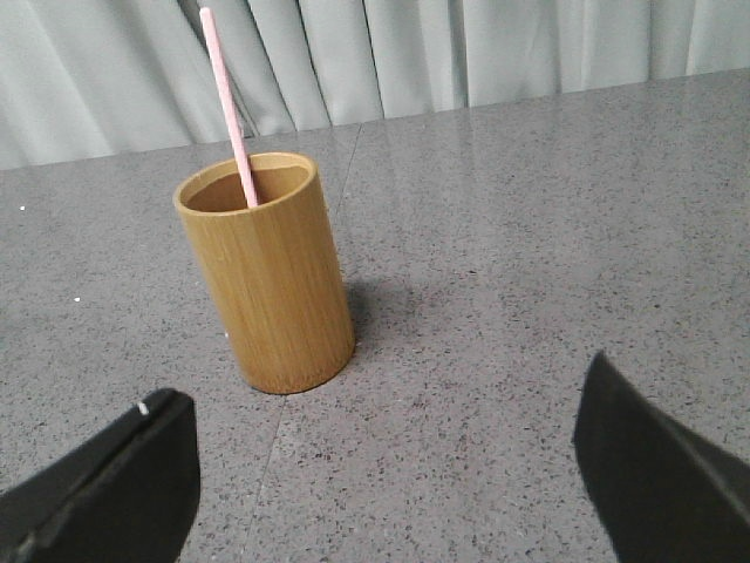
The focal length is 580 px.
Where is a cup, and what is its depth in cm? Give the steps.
Location: (266, 257)
Opposite edges: (209, 287), (336, 259)
Size in pixels = sqrt((336 - 209)^2 + (287 - 259)^2) = 130 px
Physical size ≈ 7.5 cm
Distance = focal length * physical size / size in pixels = 580 * 7.5 / 130 = 33.5 cm
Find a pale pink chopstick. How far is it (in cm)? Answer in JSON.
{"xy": [232, 131], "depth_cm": 34.0}
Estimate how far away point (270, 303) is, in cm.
32.6
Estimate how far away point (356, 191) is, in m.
0.591
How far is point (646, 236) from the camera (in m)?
0.444
